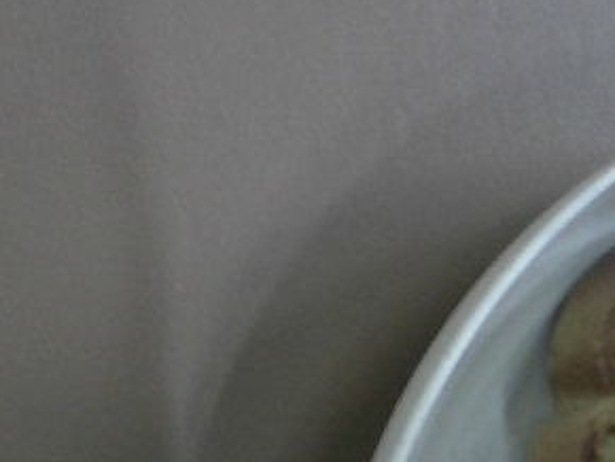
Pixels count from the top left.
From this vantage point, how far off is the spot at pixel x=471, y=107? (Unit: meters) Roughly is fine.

About 0.18 m from the camera.

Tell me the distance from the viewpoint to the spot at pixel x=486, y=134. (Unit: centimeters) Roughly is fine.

I'd say 18 cm.

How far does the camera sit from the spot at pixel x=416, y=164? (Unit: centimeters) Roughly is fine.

Depth: 17 cm.

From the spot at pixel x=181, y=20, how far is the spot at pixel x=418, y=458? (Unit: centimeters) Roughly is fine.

Estimated: 8 cm.

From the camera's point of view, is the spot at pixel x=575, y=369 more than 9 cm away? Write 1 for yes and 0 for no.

1

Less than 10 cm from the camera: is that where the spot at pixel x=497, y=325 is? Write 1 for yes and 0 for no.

0

